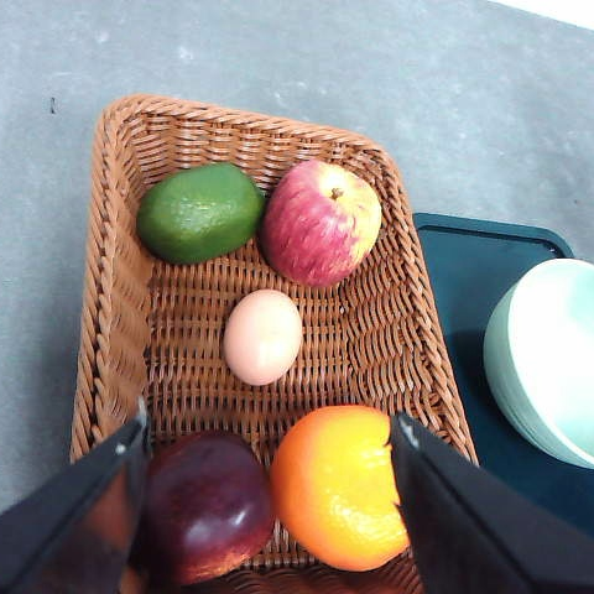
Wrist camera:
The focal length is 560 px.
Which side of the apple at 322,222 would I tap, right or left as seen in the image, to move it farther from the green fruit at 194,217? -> left
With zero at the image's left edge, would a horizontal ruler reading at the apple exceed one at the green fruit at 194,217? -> yes
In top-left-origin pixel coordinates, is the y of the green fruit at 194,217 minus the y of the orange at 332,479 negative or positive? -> negative
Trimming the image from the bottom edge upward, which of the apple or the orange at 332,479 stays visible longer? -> the apple
